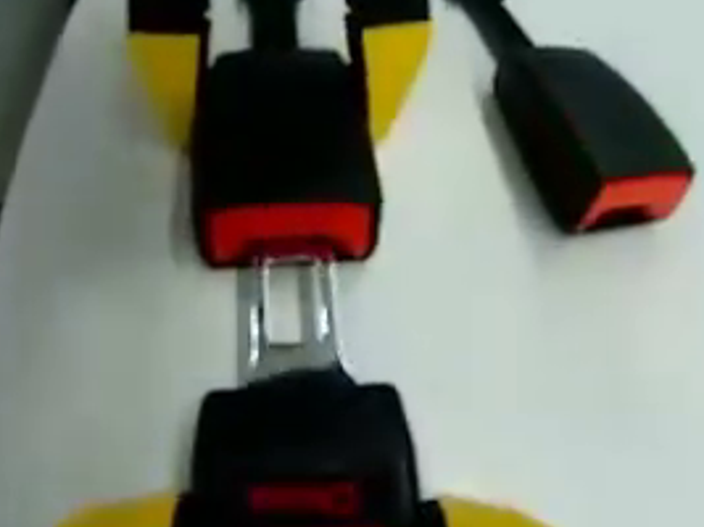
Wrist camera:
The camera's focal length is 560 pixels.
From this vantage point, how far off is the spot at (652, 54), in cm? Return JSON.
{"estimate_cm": 24.4}

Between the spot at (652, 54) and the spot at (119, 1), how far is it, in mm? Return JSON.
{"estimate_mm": 263}

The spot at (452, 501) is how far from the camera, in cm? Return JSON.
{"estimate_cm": 10.4}

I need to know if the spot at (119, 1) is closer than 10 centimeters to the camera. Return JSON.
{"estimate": false}

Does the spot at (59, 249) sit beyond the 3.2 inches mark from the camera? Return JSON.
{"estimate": true}

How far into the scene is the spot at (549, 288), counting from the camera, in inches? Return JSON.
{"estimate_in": 6.6}

